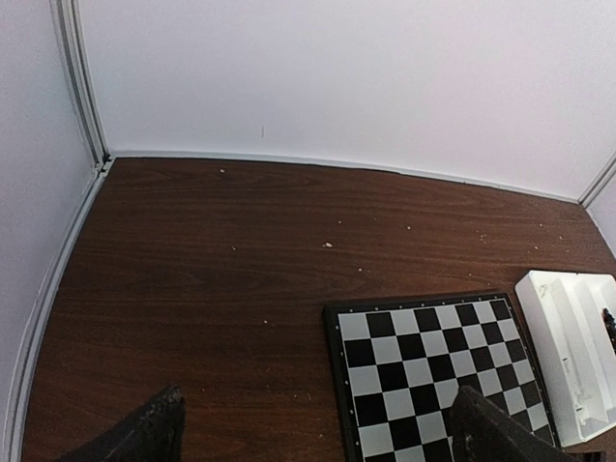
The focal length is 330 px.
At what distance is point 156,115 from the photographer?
49.0cm

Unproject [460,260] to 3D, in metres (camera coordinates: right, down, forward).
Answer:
(0.235, 0.044, 0.463)

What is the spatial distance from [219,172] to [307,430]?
1.299 ft

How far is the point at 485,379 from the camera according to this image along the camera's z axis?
0.32 metres

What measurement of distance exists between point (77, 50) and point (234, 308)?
457mm

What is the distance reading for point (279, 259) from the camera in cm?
41.6

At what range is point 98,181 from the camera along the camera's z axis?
1.517 ft

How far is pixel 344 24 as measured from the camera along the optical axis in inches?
16.02

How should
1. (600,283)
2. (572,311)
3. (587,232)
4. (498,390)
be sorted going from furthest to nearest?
1. (587,232)
2. (600,283)
3. (572,311)
4. (498,390)

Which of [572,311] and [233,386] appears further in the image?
[572,311]

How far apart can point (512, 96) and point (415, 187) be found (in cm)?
26.5

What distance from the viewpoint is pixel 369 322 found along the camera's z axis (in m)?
0.36

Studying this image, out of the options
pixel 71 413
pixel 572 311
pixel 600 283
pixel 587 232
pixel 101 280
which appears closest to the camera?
pixel 71 413

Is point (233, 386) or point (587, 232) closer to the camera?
point (233, 386)

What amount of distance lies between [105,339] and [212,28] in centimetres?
43.2

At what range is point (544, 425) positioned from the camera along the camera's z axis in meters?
0.28

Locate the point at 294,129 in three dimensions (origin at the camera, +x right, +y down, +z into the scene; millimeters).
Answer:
(-24, -174, 539)

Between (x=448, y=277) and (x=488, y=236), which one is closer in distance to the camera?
(x=448, y=277)

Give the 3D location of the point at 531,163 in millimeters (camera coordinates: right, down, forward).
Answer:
(506, -157, 611)

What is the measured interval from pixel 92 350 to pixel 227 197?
284 mm

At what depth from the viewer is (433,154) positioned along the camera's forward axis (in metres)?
0.59

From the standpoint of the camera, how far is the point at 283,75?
0.46 meters

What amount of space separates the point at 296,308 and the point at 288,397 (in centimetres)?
10.6
